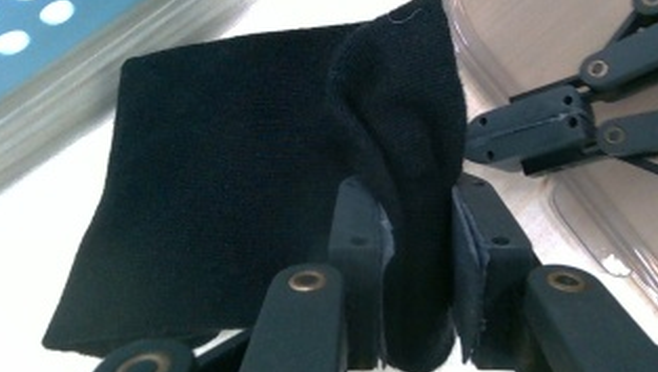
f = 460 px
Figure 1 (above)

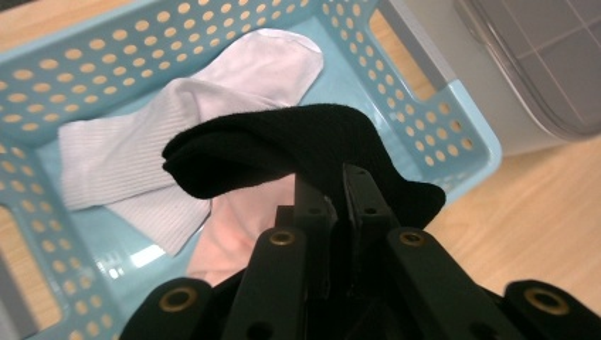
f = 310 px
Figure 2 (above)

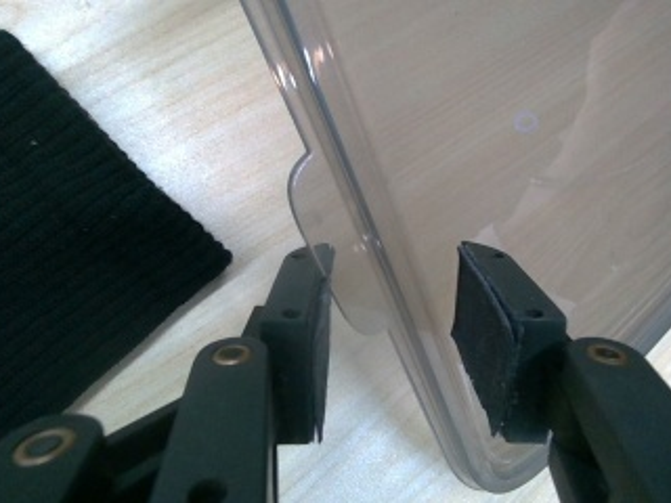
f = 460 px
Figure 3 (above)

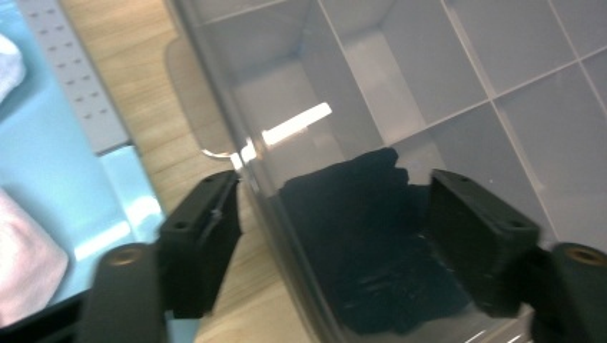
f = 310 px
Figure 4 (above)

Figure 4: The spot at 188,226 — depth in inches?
2.7

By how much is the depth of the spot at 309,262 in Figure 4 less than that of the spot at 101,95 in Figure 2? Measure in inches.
4.4

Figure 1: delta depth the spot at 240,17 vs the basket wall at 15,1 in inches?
1.6

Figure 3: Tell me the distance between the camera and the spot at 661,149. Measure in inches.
7.8

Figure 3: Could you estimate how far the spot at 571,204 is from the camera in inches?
7.1

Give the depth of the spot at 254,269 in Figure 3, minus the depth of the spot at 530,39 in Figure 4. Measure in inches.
-3.7

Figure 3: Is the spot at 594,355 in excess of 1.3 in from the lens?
Yes

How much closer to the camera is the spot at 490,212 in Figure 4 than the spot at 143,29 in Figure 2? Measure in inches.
5.2

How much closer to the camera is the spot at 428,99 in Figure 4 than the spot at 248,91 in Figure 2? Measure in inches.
1.7

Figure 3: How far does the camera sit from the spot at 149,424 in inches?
2.5

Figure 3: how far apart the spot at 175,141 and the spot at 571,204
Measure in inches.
5.9

